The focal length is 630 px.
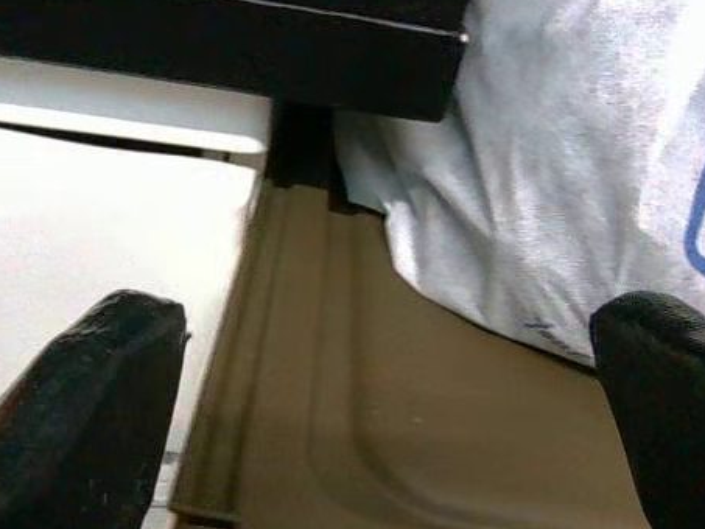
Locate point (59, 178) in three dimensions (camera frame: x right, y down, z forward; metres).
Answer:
(-0.104, -0.031, 0.219)

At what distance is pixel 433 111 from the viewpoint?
220 mm

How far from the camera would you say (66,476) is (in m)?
0.060

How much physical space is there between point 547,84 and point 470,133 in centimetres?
3.6

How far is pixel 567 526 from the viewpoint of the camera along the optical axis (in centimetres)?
18.2

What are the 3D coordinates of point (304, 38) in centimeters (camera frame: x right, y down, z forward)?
(-1.5, -7.2, 19.9)

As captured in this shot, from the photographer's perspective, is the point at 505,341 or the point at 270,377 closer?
the point at 270,377

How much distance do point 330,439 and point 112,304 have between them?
0.119 m

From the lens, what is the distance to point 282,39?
198mm

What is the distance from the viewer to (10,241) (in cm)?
23.2

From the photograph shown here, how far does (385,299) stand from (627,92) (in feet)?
0.389

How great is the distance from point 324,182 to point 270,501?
0.176 metres

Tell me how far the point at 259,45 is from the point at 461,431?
142 millimetres

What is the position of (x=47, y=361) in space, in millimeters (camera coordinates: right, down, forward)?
(-34, 11, 69)

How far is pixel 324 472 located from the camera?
0.594 feet

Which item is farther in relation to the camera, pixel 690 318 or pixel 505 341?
pixel 505 341

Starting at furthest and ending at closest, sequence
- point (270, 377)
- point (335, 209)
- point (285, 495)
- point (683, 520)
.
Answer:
point (335, 209), point (270, 377), point (285, 495), point (683, 520)

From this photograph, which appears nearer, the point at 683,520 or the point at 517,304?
the point at 683,520

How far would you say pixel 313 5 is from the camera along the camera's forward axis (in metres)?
0.192

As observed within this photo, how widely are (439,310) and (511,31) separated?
4.39 inches

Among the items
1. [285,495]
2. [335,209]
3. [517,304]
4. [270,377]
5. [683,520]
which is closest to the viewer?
[683,520]

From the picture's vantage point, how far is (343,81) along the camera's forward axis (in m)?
0.210

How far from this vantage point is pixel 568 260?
22.0 cm
